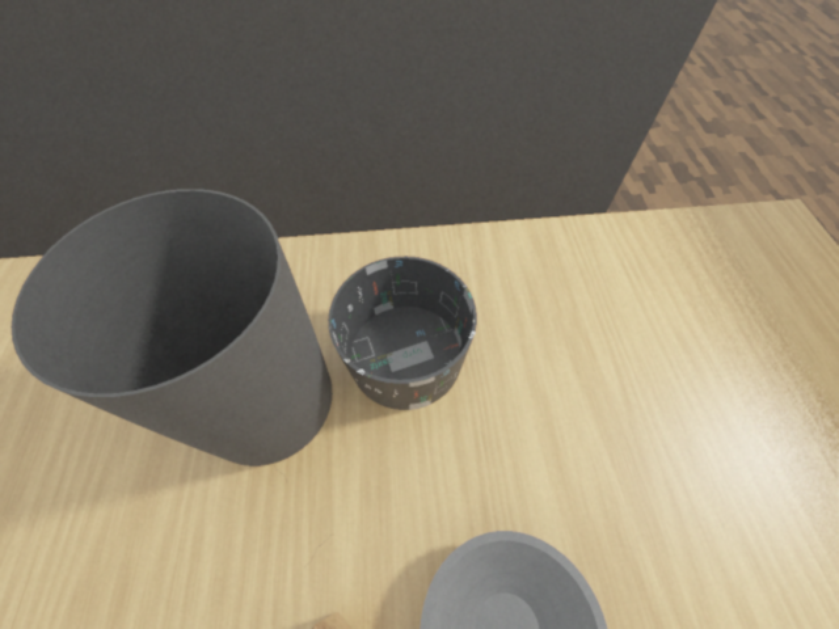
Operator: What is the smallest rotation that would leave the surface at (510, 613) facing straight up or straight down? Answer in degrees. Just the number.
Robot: 0
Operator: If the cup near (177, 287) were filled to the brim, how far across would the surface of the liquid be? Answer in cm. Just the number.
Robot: 9.1
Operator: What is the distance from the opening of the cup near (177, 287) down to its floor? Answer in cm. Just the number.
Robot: 12.7
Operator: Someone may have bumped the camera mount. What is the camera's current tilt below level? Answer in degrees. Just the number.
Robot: 59
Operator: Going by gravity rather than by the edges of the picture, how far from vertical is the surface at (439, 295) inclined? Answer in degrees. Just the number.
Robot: 4
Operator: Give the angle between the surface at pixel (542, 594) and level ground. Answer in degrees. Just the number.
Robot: 39
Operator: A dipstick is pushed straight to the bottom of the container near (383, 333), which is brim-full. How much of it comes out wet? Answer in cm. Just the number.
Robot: 5.0
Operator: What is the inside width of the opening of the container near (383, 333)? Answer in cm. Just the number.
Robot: 8.0
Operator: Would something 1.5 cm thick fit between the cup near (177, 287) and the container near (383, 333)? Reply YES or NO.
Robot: NO
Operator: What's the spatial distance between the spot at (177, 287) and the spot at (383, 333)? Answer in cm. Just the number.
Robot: 12.6
